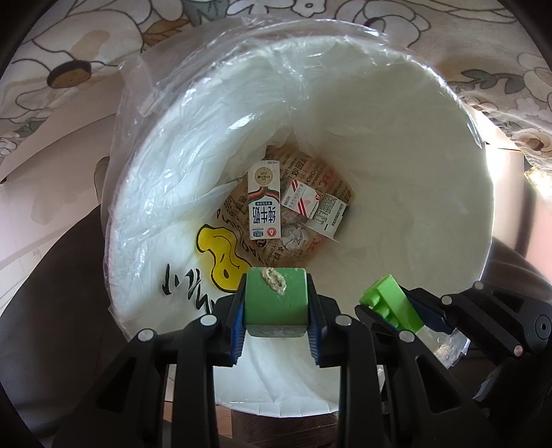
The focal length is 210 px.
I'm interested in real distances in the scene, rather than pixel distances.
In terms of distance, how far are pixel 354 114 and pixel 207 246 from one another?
183 mm

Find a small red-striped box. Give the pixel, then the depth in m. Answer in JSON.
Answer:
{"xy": [312, 203], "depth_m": 0.325}

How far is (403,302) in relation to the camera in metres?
0.11

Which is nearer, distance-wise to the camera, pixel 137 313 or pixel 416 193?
pixel 137 313

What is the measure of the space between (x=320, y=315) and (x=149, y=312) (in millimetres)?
94

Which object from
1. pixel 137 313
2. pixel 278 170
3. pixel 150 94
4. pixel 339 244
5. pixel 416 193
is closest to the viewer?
pixel 150 94

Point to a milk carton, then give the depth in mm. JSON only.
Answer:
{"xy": [263, 202], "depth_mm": 317}

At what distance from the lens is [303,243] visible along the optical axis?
352mm

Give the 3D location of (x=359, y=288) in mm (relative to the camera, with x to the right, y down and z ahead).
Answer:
(103, 76, 247)

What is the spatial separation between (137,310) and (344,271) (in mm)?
265

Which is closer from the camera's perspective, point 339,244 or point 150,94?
point 150,94

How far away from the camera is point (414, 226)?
0.604 feet

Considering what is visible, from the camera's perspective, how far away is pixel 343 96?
0.372ft

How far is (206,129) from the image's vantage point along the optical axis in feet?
0.28

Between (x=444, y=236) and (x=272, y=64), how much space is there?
0.620 ft

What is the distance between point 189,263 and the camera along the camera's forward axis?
0.540 ft

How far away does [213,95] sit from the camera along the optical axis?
63 mm

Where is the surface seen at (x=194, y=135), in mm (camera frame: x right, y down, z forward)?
(-36, -41, 81)

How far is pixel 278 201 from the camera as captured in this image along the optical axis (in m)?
0.32
